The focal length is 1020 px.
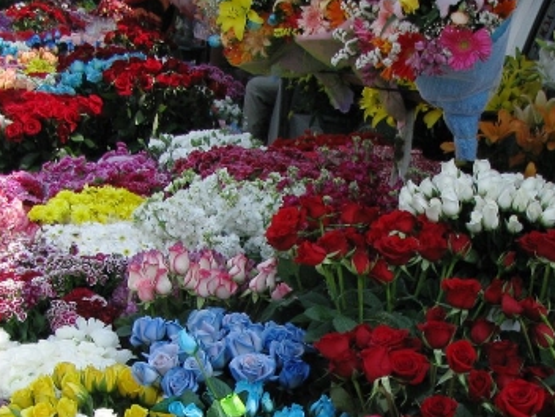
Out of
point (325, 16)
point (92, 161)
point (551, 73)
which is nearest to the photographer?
point (325, 16)

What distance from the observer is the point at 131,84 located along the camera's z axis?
5634mm

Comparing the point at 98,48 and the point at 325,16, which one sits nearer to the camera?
the point at 325,16

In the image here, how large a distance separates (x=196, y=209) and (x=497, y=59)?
1.13m

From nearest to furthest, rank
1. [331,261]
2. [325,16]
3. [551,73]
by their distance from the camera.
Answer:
[331,261], [325,16], [551,73]

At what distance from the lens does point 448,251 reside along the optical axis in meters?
2.46

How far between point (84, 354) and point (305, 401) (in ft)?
2.28

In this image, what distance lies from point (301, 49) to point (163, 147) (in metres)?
1.83

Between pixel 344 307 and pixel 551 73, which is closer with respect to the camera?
pixel 344 307

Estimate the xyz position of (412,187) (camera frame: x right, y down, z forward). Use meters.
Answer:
(0.35, -0.05, 2.62)

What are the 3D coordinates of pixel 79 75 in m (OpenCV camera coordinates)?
(-1.15, -0.78, 6.05)

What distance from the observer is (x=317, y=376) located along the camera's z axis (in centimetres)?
241

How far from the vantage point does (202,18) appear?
19.2ft

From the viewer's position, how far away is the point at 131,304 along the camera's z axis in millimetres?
3031

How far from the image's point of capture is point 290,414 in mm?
2115

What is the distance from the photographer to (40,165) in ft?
18.0

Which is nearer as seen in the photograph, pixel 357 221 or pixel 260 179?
pixel 357 221

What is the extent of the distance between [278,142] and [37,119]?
1384 mm

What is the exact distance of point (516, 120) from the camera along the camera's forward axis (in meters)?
3.33

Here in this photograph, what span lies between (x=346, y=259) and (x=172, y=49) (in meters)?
5.59

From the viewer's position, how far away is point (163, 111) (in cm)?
576

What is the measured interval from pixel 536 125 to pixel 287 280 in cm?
113

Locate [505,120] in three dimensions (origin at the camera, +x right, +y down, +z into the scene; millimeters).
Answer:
(754, -290, 3346)
